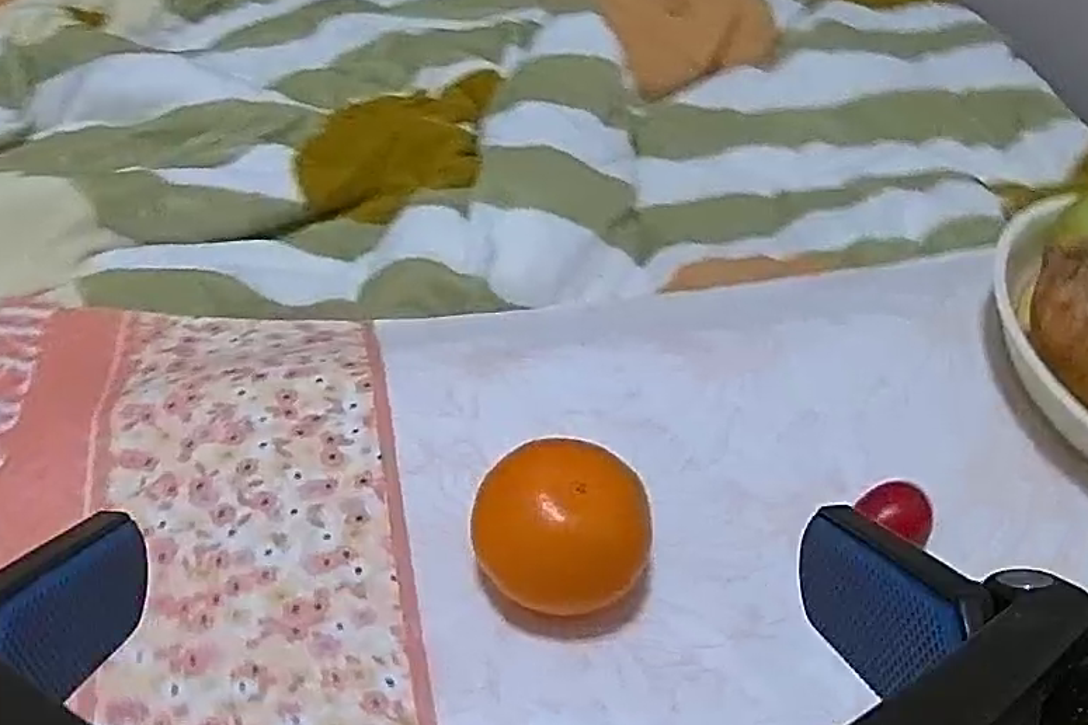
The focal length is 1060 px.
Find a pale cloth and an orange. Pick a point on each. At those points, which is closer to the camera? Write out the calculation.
Pale cloth: at (727, 415), depth ≈ 40.6 cm
Orange: at (562, 527), depth ≈ 31.7 cm
Depths: 31.7 < 40.6
Answer: orange
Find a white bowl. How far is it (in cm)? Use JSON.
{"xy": [1057, 408], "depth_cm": 37.6}
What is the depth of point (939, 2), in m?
1.124
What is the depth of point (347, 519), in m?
0.367
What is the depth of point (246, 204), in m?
0.788
